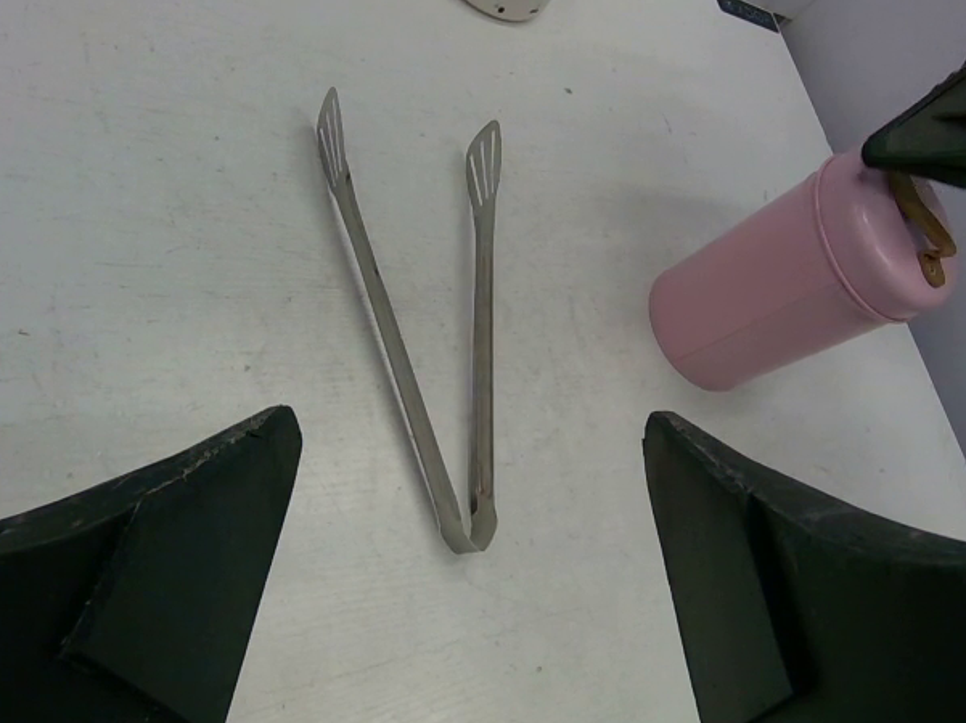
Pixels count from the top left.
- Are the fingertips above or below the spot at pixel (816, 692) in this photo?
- above
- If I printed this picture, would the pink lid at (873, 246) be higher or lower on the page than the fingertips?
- higher
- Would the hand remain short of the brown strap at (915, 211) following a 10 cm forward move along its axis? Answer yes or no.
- yes
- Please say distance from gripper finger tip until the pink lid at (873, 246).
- about 29.3 cm
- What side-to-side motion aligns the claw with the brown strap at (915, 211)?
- 24.5 cm right
